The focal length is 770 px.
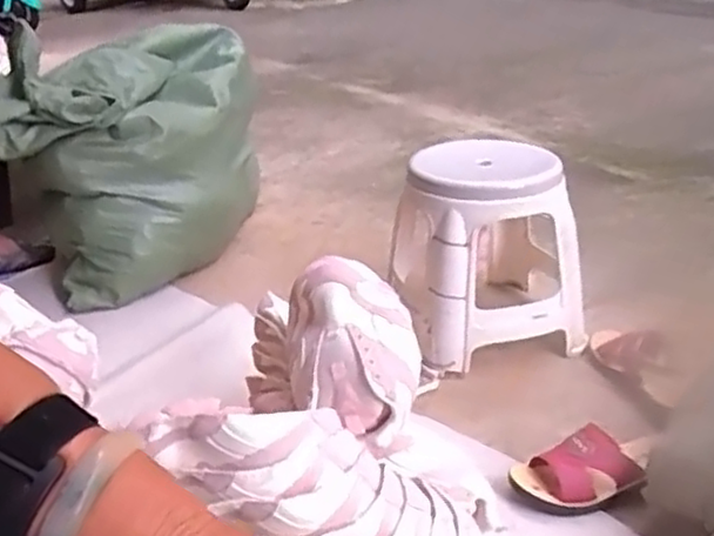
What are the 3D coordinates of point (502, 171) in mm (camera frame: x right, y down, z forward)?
(231, -154, 1234)

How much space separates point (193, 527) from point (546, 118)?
2575 millimetres

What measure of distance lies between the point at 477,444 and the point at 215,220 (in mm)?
794

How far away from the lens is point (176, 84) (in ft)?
5.324

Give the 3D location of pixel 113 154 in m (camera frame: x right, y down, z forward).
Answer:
(-0.440, -0.204, 1.389)

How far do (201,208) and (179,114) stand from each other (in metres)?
0.184

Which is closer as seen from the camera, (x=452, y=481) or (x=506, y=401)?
(x=452, y=481)

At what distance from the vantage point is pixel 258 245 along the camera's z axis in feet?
6.063

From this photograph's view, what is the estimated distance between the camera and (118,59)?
156.3 centimetres

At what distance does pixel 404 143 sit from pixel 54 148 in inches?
46.56

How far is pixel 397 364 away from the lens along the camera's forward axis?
2.734 ft

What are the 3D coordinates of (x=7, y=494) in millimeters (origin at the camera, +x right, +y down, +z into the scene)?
(-129, 83, 284)

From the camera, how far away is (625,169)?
2.134 m

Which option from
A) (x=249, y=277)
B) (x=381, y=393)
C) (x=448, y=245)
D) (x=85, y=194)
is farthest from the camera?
(x=249, y=277)

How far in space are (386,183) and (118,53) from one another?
2.655 feet

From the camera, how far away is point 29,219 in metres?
1.490

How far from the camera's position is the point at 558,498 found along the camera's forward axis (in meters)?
0.960

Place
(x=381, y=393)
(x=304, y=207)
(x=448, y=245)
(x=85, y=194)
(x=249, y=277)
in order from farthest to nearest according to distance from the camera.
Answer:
(x=304, y=207) > (x=249, y=277) > (x=85, y=194) > (x=448, y=245) > (x=381, y=393)

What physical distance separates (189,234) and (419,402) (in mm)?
597

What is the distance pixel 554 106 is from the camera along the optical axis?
9.095ft

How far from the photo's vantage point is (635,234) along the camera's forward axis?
6.085 feet

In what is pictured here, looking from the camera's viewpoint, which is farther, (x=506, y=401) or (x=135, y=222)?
(x=135, y=222)

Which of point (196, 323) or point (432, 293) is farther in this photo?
point (196, 323)
